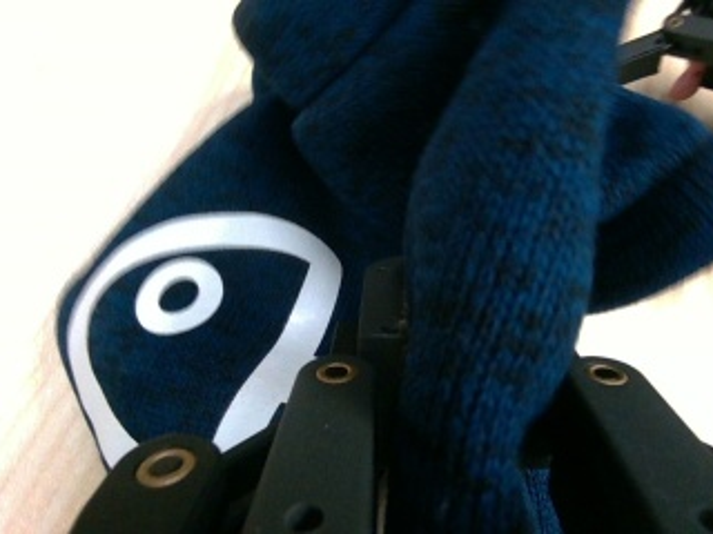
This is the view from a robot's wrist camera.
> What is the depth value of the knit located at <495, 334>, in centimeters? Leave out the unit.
6.5
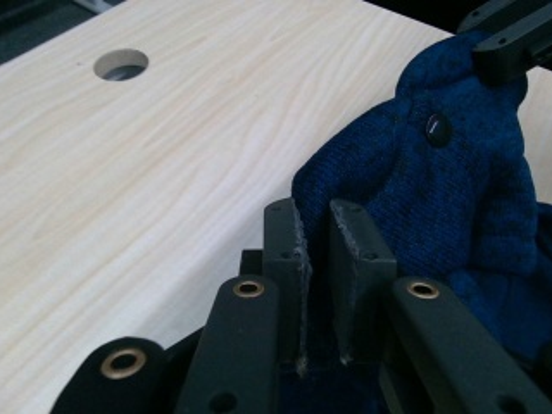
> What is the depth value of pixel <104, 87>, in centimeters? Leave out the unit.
33.5
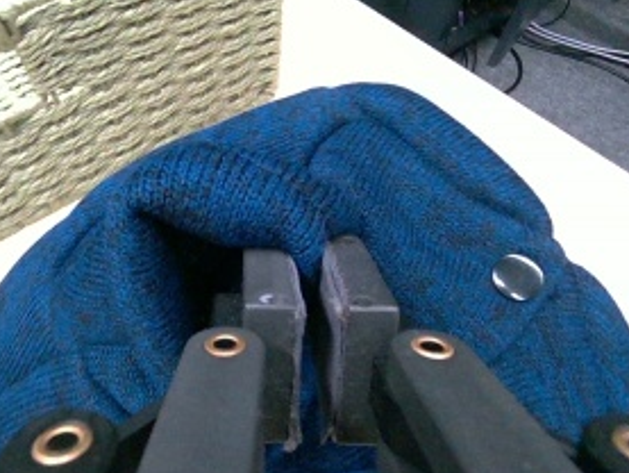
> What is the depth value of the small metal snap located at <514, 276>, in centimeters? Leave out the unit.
11.7
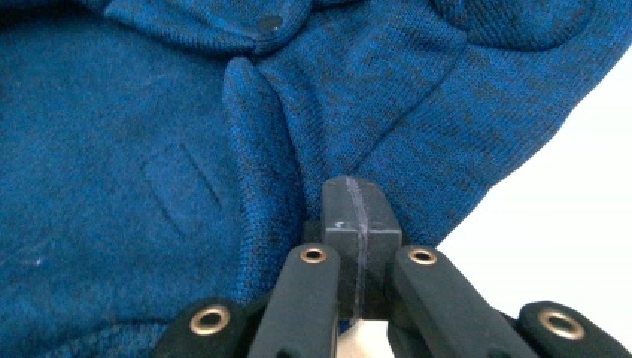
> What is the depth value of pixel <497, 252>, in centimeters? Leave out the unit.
11.2
